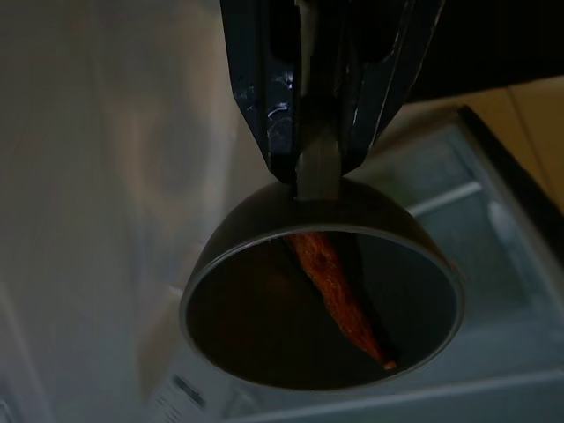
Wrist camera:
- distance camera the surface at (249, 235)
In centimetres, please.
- It's roughly 8.5 centimetres from the lens.
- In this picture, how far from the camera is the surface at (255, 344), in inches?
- Somewhere near 6.0 inches.
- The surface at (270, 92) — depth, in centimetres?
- Approximately 6.8 centimetres.
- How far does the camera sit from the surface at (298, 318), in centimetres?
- I'd estimate 16.4 centimetres.
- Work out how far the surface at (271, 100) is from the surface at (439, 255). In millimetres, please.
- Approximately 53 millimetres.
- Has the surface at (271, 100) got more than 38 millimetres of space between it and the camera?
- yes
